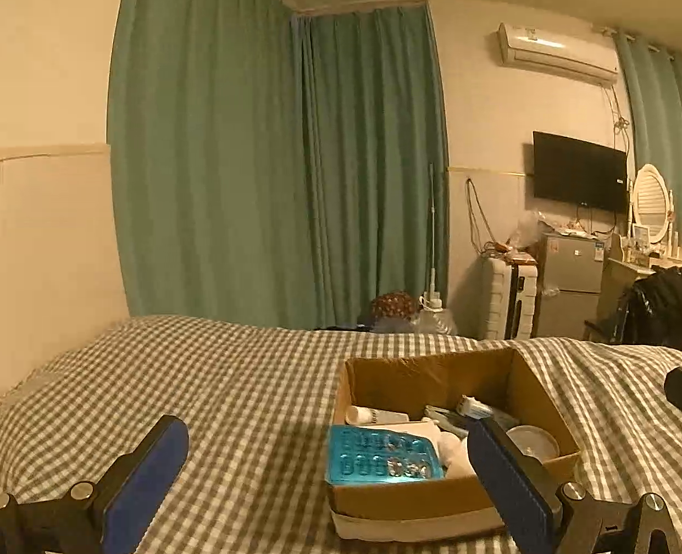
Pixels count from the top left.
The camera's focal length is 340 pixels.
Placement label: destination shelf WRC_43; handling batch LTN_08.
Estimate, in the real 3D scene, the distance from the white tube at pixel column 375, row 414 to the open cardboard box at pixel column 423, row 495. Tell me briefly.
Approximately 13.5 cm.
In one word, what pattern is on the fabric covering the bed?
Checked
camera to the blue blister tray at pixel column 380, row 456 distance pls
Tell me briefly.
About 25.0 cm from the camera.
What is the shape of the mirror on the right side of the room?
The mirror is oval.
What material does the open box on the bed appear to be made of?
Brown cardboard
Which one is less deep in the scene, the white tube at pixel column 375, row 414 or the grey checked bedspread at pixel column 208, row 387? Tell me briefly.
Closer: the white tube
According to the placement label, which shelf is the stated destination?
Shelf WRC_43
